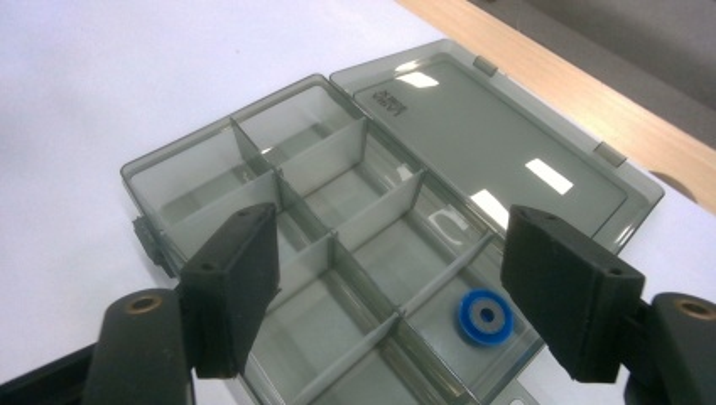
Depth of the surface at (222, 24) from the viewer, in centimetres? 32.1 centimeters.
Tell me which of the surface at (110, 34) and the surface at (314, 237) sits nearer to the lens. The surface at (314, 237).
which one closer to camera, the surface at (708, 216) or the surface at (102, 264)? The surface at (102, 264).
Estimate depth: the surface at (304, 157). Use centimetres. 20.2 centimeters.
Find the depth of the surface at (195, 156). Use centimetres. 21.0 centimeters.
